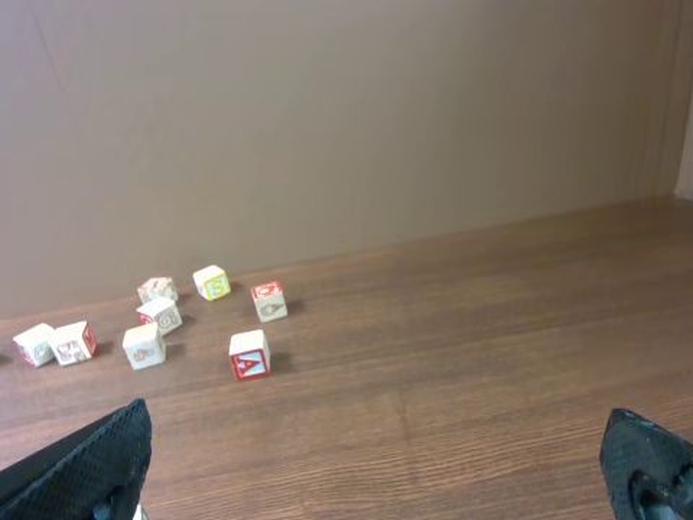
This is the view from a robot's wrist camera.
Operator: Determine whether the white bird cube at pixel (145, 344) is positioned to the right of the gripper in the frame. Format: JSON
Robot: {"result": false}
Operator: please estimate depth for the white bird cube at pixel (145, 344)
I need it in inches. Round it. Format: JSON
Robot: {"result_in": 18}
